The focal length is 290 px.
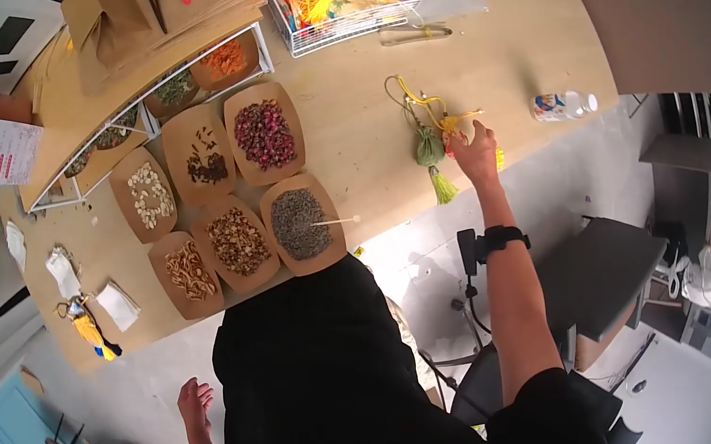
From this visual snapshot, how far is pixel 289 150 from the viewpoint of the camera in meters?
0.49

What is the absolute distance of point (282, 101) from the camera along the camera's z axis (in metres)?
0.47

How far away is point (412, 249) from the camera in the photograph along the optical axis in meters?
2.42

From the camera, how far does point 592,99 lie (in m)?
0.41

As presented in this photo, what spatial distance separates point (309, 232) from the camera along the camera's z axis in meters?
0.52

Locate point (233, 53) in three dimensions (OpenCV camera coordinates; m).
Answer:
(-0.217, -0.302, 0.425)

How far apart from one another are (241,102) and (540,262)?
2.23 meters

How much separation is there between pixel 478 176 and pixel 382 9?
0.34 m

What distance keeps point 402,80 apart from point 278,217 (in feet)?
1.14

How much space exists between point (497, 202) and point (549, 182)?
175.5cm

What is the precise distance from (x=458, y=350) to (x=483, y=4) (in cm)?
183.9

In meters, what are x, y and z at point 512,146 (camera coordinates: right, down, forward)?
(0.362, -0.173, 0.585)

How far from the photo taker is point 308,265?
1.718 feet

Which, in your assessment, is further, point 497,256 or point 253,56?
point 253,56

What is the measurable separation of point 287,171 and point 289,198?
0.05 m

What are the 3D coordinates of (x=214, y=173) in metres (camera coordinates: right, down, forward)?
(-0.252, -0.087, 0.475)

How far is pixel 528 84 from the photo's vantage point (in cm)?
57.5

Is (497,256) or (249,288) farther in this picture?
(249,288)

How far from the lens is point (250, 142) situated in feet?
1.53

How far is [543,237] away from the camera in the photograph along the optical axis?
5.990 ft
